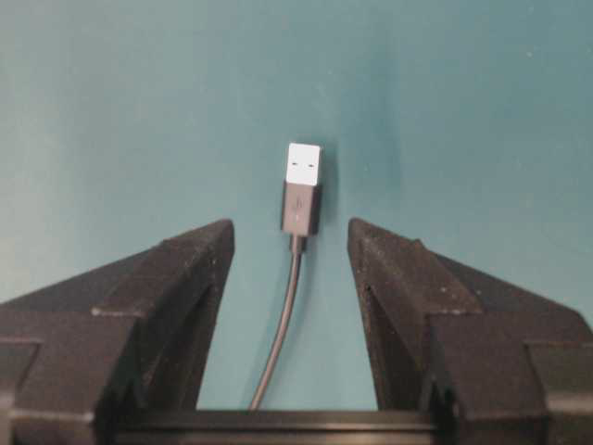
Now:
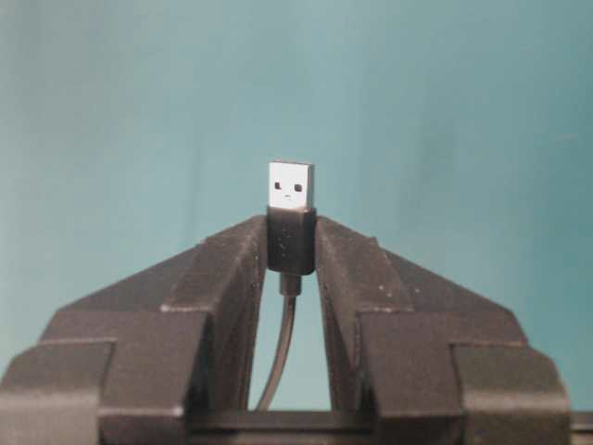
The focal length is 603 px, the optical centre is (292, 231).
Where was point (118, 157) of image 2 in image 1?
[162, 148]
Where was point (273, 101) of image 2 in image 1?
[324, 53]
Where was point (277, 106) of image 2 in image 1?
[329, 58]
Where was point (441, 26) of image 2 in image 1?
out of view
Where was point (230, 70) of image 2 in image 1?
[268, 28]
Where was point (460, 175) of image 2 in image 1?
[576, 103]
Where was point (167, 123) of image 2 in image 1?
[208, 102]
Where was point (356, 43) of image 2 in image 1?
out of view
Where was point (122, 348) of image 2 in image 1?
on the gripper
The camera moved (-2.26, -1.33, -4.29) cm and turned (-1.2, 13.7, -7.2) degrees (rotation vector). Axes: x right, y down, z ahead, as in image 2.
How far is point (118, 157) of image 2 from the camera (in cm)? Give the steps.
Same point in image 1: (162, 148)
Lens distortion: small
With the camera's turn undone = (162, 148) rotated by (1.2, -13.7, 7.2) degrees = (13, 101)
Parallax in x = 13 − 118 = -105 px
Pixels from centre = 13 − 292 = -279 px
Depth = (focal length × move right − pixels from centre × move ahead) ÷ parallax = (603 × (-2.26) − (-279) × (-4.29)) ÷ (-105) = (-1362.78 − 1196.91) ÷ (-105) = -2559.69 ÷ (-105) = 24.4 cm
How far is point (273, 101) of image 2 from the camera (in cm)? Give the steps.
Same point in image 1: (324, 53)
Lens distortion: small
With the camera's turn undone = (324, 53) rotated by (1.2, -13.7, 7.2) degrees = (202, 33)
Parallax in x = 202 − 273 = -71 px
Pixels from centre = 202 − 292 = -90 px
Depth = (focal length × move right − pixels from centre × move ahead) ÷ parallax = (603 × (-2.26) − (-90) × (-4.29)) ÷ (-71) = (-1362.78 − 386.1) ÷ (-71) = -1748.88 ÷ (-71) = 24.6 cm
